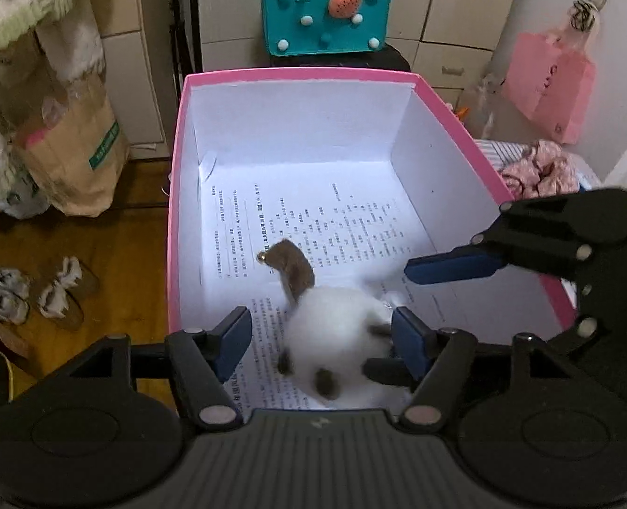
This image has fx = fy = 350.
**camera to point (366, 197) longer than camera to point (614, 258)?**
yep

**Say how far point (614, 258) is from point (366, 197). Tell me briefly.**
It's about 24.4 cm.

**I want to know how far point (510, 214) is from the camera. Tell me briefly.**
About 16.9 cm from the camera.

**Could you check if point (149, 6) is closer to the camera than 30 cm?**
nope

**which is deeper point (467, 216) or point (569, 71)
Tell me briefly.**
Point (569, 71) sits farther back.

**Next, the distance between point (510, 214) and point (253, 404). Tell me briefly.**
Roughly 19.7 cm in a straight line.

